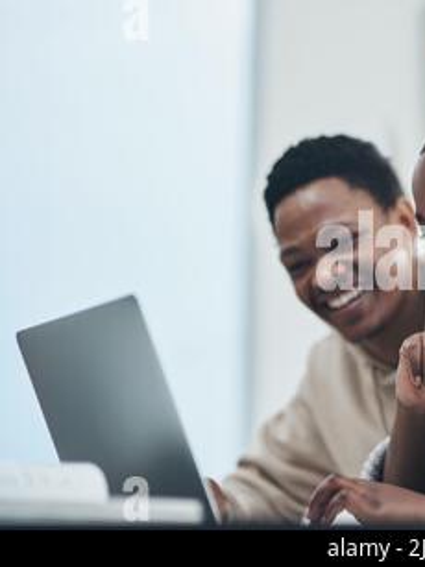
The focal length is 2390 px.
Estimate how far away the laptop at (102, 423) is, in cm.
255.7
